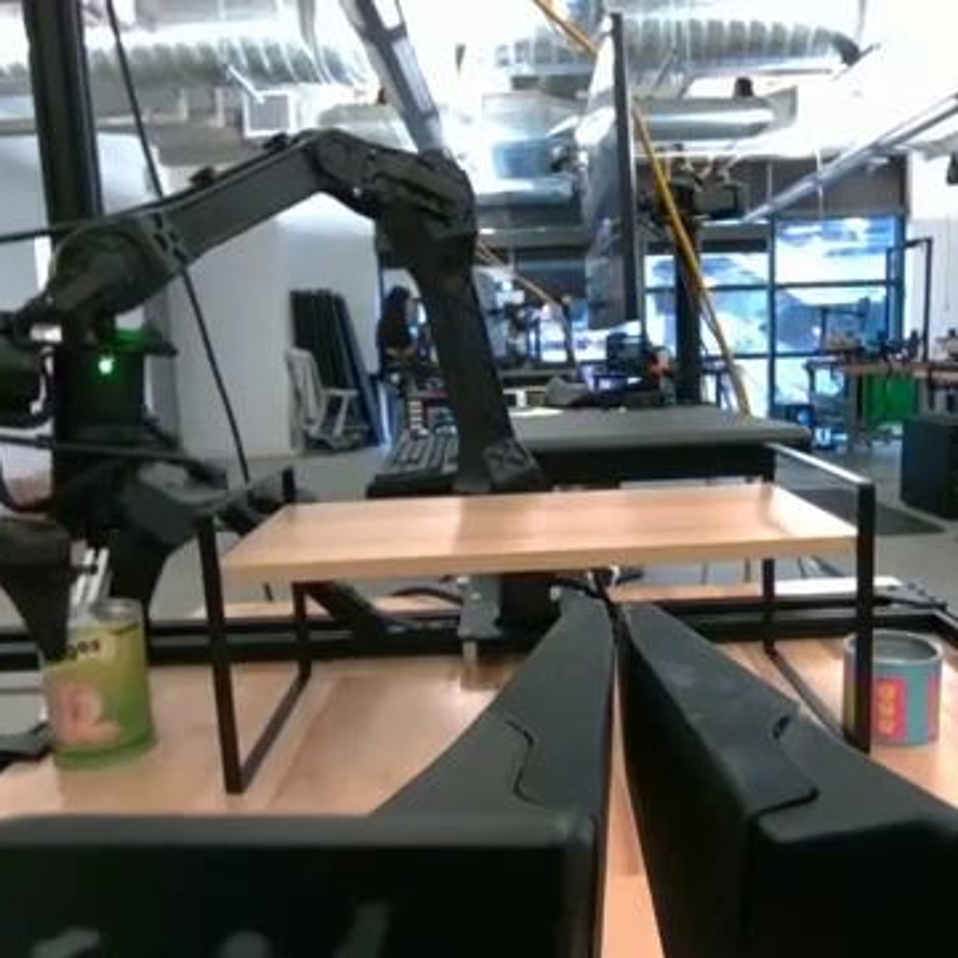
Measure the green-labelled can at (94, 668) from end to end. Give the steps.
Real size ≈ 10.9 cm
Endpoints: (88, 604), (104, 763)
Size in pixels = √((104 − 88)² + (763 − 604)²) = 160 px
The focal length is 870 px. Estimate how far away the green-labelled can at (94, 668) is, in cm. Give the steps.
Distance = focal length × real size / size in pixels = 870 × 10.9 / 160 = 59.3 cm
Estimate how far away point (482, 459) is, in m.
0.733
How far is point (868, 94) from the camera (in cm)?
515.7
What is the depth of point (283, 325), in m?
5.596
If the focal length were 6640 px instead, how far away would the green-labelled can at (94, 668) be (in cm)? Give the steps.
Distance = focal length × real size / size in pixels = 6640 × 10.9 / 160 = 452.4 cm
